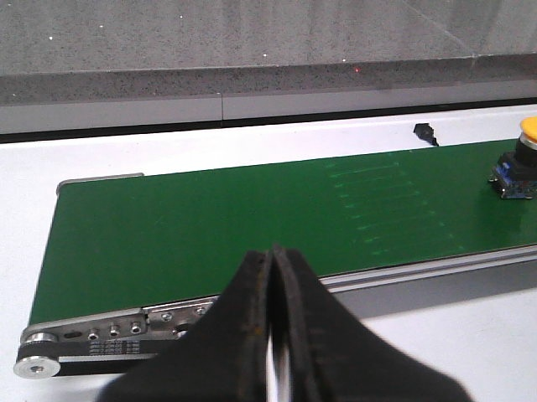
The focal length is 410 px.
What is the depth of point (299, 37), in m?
0.62
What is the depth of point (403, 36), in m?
0.63
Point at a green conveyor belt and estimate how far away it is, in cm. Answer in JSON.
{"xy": [135, 242], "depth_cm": 34.2}
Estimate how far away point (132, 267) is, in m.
0.32
